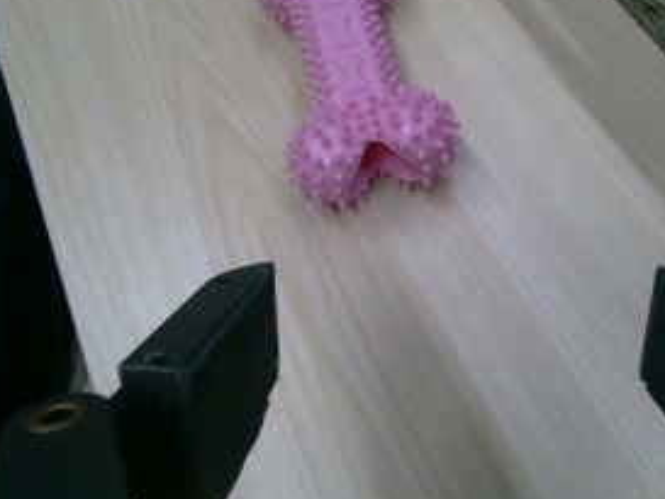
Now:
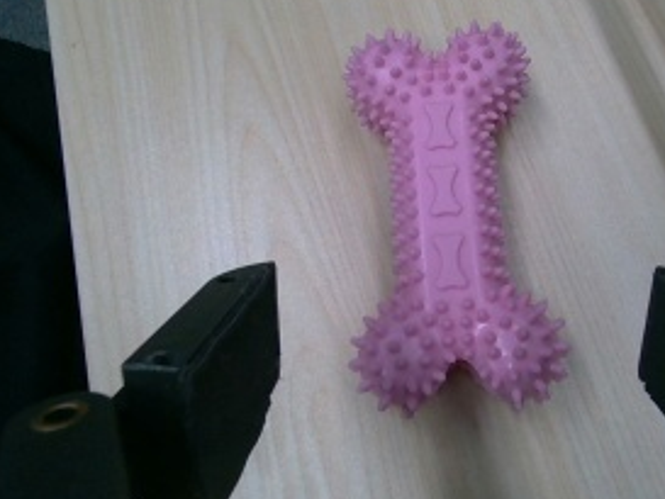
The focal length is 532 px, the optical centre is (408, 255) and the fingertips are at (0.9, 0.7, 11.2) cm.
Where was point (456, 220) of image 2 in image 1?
[354, 48]
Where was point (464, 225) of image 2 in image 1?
[360, 50]
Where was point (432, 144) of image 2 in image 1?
[326, 3]
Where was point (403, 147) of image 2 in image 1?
[304, 13]
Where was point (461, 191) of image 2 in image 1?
[354, 28]
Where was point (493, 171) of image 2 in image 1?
[378, 20]
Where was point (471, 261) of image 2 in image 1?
[370, 71]
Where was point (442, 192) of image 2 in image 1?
[339, 31]
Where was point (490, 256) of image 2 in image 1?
[385, 69]
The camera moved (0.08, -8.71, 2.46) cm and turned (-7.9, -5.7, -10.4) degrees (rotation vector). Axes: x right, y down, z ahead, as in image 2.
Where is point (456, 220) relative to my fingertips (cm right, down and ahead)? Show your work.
Match in image 1: (354, 48)
Lens distortion: small
With the camera's turn undone = (354, 48) rotated by (7.9, 5.7, 10.4) degrees = (453, -43)
Shift in y = -43 - 220 = -263 px
Pixels from centre = -43 - 255 = -298 px
Depth = (focal length · move down - pixels from centre · move ahead) / shift = (532 · (-8.71) - (-298) · 2.46) / (-263) = (-4633.72 - (-733.08)) / (-263) = -3900.64 / (-263) = 14.8 cm
Right of the camera = (x - centre x) · depth / focal length = (456 - 408) · 14.8 / 532 = 1.3 cm
Down from the camera = (y - centre y) · depth / focal length = (220 - 255) · 14.8 / 532 = -1.0 cm
From the fingertips = (right, down, depth) - fingertips = (1.3, -1.0, 14.8) - (0.9, 0.7, 11.2) = (0.4, -1.7, 3.6) cm
Between the fingers? no
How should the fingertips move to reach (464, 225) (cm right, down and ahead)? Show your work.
Match in image 1: (360, 50)
Lens distortion: small
With the camera's turn undone = (360, 50) rotated by (7.9, 5.7, 10.4) degrees = (459, -40)
Shift in y = -40 - 225 = -265 px
Pixels from centre = -40 - 255 = -295 px
Depth = (focal length · move down - pixels from centre · move ahead) / shift = (532 · (-8.71) - (-295) · 2.46) / (-265) = (-4633.72 - (-725.7)) / (-265) = -3908.02 / (-265) = 14.7 cm
Right of the camera = (x - centre x) · depth / focal length = (464 - 408) · 14.7 / 532 = 1.5 cm
Down from the camera = (y - centre y) · depth / focal length = (225 - 255) · 14.7 / 532 = -0.8 cm
From the fingertips = (right, down, depth) - fingertips = (1.5, -0.8, 14.7) - (0.9, 0.7, 11.2) = (0.6, -1.5, 3.5) cm
Between the fingers? no
